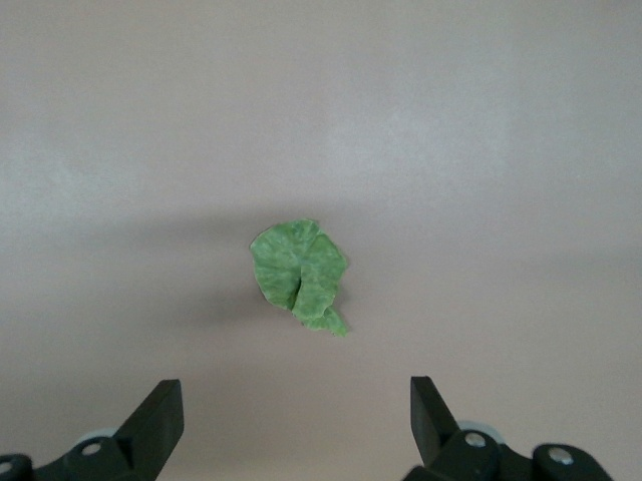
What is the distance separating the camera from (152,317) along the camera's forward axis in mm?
461

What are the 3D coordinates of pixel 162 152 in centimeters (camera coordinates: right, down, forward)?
(-18.1, -10.0, 43.4)

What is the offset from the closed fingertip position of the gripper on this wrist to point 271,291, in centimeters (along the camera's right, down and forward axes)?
(-5.0, -0.3, 28.8)

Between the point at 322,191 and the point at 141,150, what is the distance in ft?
0.684

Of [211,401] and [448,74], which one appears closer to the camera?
[448,74]

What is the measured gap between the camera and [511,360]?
18.00 inches

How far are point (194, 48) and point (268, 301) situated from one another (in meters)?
0.291

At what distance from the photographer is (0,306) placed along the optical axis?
464 millimetres

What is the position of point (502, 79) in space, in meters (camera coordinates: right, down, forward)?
(0.191, -0.174, 0.413)

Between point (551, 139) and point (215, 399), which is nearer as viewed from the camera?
point (551, 139)

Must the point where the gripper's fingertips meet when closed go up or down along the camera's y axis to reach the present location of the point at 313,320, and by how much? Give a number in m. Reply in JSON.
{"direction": "down", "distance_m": 0.031}

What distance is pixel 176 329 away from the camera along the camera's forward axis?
463mm

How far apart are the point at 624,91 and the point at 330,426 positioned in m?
0.502

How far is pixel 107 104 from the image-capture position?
428mm

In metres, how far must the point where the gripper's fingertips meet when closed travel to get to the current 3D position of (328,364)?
0.313

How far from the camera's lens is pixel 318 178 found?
433 millimetres

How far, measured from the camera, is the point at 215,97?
424 mm

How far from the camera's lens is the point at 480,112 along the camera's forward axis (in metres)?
0.418

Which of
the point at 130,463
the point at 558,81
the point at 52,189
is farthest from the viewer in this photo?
the point at 52,189

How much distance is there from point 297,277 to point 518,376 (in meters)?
0.289

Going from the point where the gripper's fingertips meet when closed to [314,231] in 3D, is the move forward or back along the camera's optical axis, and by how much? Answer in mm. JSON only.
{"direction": "forward", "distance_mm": 278}

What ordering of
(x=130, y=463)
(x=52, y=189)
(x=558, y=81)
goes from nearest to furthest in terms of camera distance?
1. (x=130, y=463)
2. (x=558, y=81)
3. (x=52, y=189)

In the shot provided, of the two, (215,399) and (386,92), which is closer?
(386,92)

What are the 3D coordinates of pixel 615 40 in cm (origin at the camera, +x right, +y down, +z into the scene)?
(30.6, -21.2, 40.4)

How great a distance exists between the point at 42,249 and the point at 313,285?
322mm

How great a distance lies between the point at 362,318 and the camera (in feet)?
1.492

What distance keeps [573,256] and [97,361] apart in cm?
57.6
